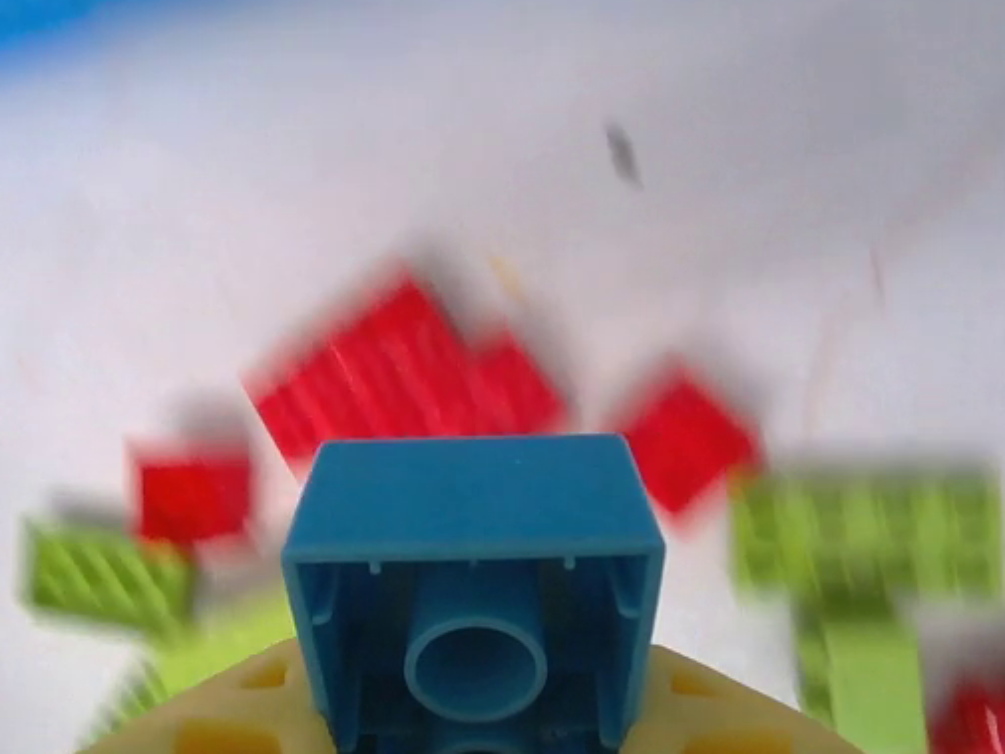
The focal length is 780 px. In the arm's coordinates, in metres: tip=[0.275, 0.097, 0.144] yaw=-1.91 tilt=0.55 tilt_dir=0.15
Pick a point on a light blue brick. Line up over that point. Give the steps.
Light blue brick: at (472, 575)
Spot straight below the gripper: (479, 695)
Offset right in the picture ≈ 0.006 m
Offset up in the picture ≈ 0.019 m
Picture right, in the arm's axes = (cos(yaw), sin(yaw)) = (cos(-1.91), sin(-1.91)) = (-0.333, -0.943)
Picture up, in the arm's axes = (-sin(yaw), cos(yaw)) = (0.943, -0.333)
Move = offset right * picture right + offset up * picture up = 0.006 * (-0.333, -0.943) + 0.019 * (0.943, -0.333) = (0.016, -0.012) m
Goal = tip + move = (0.275, 0.097) + (0.016, -0.012) = (0.291, 0.085) m
Distance to move = sqrt(0.016^2 + (-0.012)^2) = 0.02000 m
Lined up to begin with (within 0.02 m)? 0.02000 >= 0.02, so no
